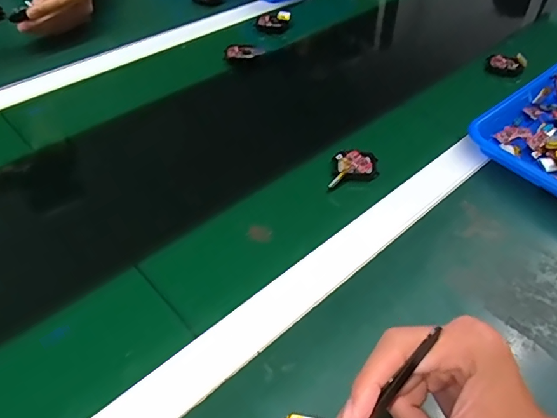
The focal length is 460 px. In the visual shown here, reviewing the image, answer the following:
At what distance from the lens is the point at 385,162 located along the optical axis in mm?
601

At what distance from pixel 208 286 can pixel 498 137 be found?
0.36 m

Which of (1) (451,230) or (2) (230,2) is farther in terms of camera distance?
(2) (230,2)

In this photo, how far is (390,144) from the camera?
62.6 cm

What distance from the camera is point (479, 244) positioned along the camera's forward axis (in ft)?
1.34

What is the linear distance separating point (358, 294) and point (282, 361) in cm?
8.4

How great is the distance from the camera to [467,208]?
437mm

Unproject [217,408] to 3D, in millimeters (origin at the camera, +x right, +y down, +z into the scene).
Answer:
(-41, 137, 323)

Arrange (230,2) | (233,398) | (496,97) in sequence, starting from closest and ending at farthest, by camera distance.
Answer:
(233,398) < (496,97) < (230,2)

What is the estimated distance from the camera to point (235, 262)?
0.41 m

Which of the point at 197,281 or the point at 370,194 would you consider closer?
the point at 197,281

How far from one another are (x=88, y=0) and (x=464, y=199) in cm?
58.0

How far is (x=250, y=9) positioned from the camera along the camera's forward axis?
2.420 ft

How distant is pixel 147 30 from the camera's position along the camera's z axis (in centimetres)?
74.7

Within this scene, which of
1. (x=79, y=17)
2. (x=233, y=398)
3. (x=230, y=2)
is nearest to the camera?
(x=233, y=398)

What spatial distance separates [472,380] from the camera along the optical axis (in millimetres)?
224

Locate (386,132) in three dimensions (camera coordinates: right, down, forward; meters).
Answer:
(0.154, -0.108, 0.644)

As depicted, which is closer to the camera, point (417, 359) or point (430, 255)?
point (417, 359)

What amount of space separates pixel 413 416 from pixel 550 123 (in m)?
0.42

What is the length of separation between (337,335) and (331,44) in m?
1.27

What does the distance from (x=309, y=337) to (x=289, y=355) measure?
2.1 cm

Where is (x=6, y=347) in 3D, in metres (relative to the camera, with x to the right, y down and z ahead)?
(-0.211, 0.108, 0.383)

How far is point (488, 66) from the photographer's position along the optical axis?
0.63 metres
